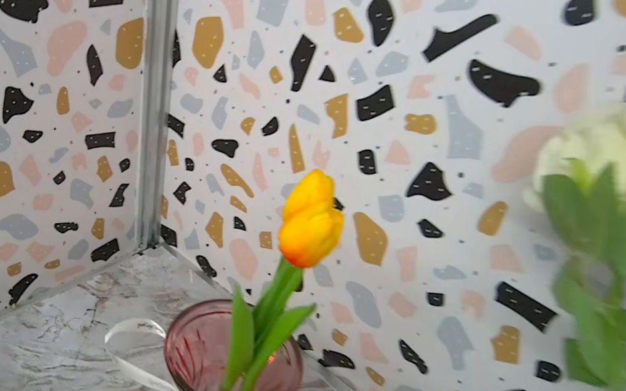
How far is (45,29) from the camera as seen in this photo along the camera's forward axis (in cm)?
50.2

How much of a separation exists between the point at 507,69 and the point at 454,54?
0.046 meters

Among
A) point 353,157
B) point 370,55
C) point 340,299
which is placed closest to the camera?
point 370,55

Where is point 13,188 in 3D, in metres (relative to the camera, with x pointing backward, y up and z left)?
(-0.531, 0.012, 0.398)

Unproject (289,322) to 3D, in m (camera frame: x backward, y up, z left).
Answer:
(-0.294, -0.077, 0.017)

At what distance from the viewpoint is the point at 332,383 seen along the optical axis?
597 millimetres

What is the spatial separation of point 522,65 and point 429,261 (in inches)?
7.78

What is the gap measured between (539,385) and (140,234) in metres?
0.588

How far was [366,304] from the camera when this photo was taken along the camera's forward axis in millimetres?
587

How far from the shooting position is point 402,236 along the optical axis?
1.783ft

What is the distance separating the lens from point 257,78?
58.7cm

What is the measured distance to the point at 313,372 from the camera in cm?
60.1

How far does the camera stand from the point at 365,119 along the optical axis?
532 millimetres

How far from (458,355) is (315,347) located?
18.8 centimetres

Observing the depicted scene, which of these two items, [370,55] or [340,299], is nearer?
[370,55]

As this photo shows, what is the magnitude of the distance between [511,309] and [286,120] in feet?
1.016

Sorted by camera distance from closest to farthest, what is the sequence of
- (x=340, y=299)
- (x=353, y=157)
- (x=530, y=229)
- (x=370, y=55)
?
1. (x=530, y=229)
2. (x=370, y=55)
3. (x=353, y=157)
4. (x=340, y=299)

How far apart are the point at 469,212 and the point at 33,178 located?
0.534m

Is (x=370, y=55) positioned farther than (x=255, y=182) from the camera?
No

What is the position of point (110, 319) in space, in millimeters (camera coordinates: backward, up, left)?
(-566, -159, 277)

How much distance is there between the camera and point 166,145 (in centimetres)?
70.5

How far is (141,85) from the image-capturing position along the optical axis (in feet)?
2.138

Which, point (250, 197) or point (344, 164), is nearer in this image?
point (344, 164)
